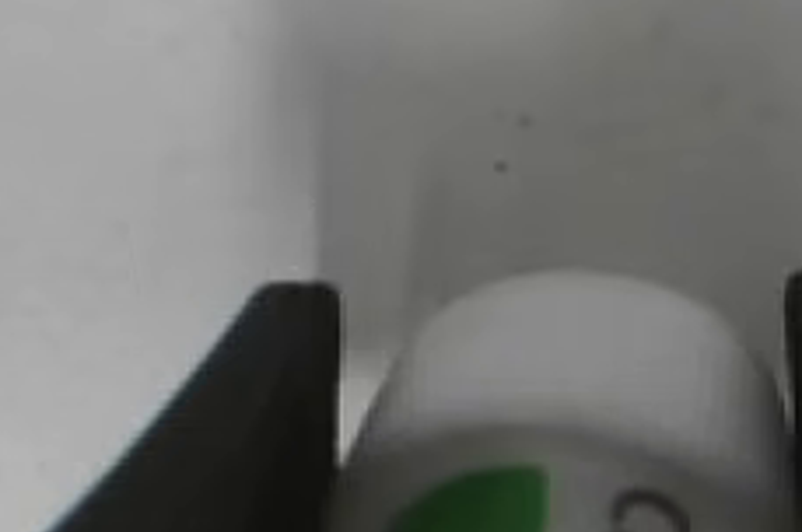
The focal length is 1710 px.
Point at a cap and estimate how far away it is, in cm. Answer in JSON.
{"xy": [565, 516], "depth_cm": 10.3}
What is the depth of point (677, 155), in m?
0.12
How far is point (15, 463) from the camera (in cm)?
13.6
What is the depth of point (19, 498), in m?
0.14
